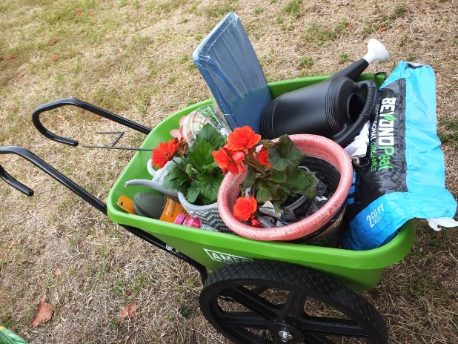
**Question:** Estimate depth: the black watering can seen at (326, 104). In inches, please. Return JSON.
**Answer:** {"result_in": 60.6}

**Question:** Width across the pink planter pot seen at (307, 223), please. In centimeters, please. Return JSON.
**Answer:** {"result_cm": 31.5}

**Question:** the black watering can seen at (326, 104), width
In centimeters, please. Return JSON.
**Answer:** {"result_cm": 18.3}

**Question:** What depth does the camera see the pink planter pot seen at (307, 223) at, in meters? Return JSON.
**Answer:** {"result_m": 1.262}

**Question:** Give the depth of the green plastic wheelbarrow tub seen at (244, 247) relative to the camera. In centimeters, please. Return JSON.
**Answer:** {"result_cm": 132.1}

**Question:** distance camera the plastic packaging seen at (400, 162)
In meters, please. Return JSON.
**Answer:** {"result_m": 1.372}

